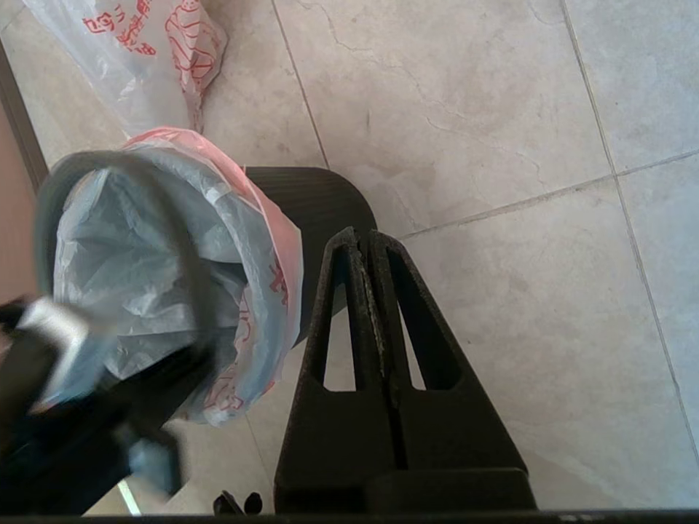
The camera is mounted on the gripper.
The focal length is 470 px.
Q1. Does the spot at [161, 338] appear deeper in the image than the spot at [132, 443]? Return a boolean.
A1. true

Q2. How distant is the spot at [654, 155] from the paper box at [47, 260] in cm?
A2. not in view

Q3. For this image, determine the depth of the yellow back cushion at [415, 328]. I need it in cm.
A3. no yellow back cushion in view

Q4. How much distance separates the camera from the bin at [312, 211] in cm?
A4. approx. 50.1 cm

